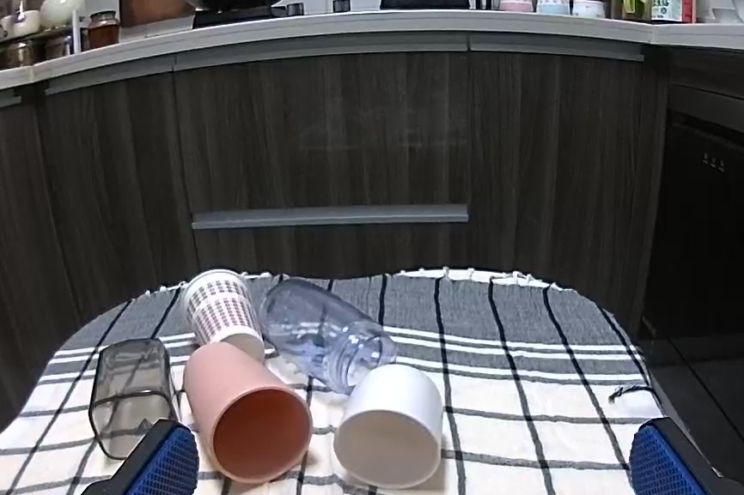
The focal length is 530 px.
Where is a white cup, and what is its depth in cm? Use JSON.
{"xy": [393, 426], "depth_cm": 31.4}
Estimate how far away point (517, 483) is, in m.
0.333
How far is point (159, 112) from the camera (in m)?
0.983
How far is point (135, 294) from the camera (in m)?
1.153
